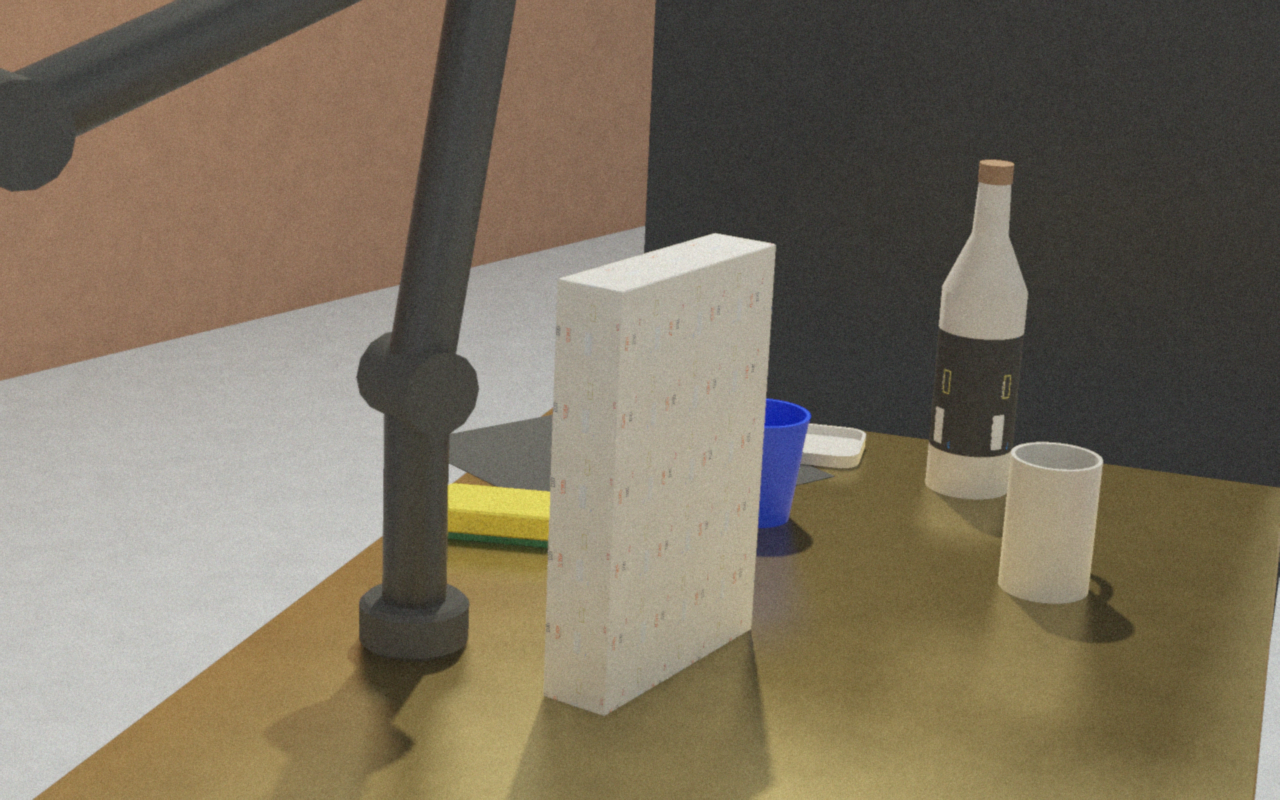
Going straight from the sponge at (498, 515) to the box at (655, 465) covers 0.34 m.
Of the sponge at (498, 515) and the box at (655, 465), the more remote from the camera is the sponge.
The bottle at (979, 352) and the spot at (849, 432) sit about 0.22 m from each other.
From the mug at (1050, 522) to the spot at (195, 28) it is 0.79 m.
